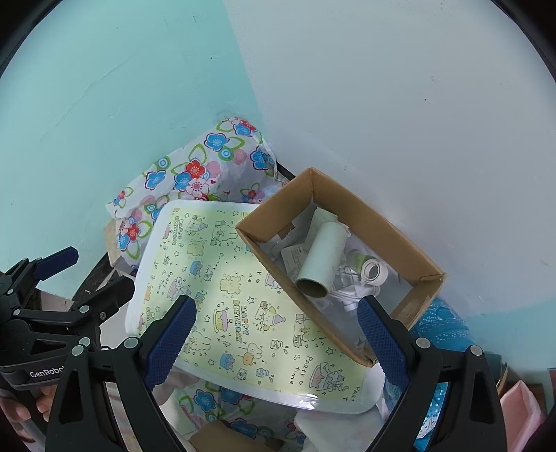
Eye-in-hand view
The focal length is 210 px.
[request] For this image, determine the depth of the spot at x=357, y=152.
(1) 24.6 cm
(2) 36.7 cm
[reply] (2) 36.7 cm
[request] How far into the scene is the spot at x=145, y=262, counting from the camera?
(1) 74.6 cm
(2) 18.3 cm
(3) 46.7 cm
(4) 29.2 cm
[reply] (3) 46.7 cm
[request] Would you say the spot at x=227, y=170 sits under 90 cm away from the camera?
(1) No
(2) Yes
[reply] (2) Yes
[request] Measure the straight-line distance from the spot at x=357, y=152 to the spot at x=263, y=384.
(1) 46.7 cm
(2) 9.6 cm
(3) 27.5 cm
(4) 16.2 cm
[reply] (1) 46.7 cm
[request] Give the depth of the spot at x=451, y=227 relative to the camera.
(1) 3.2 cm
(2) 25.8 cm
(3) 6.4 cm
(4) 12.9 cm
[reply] (2) 25.8 cm
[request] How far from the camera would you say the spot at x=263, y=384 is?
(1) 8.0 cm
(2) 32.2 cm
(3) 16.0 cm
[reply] (2) 32.2 cm
